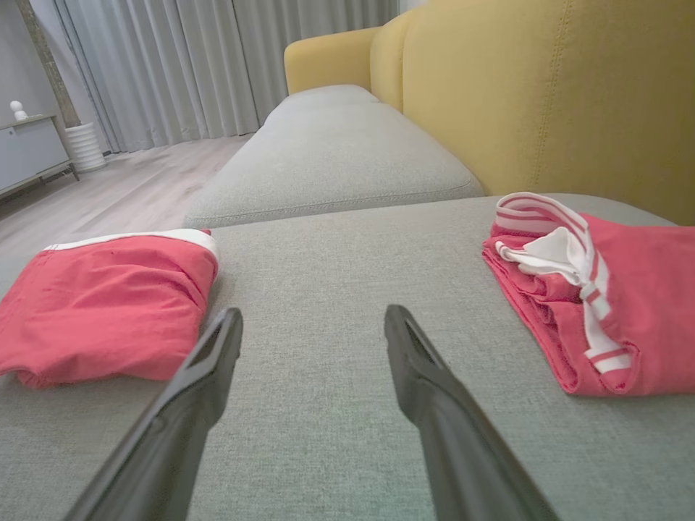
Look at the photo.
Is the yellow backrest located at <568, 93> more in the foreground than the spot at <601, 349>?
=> No
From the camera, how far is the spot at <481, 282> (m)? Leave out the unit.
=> 0.28
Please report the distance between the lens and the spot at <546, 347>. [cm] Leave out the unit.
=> 21
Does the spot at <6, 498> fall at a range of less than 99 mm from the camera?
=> No
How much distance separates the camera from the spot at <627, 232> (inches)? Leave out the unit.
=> 10
